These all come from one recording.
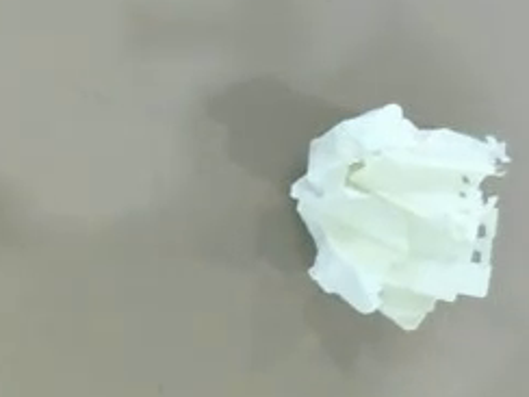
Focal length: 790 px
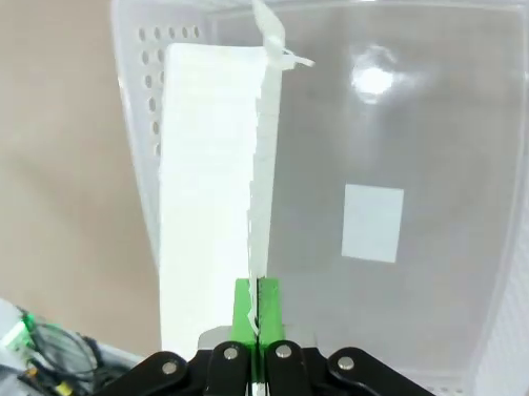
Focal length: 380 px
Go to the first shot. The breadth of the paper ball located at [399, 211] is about 2.6 inches.
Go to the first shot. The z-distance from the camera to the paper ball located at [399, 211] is 9.4 inches.
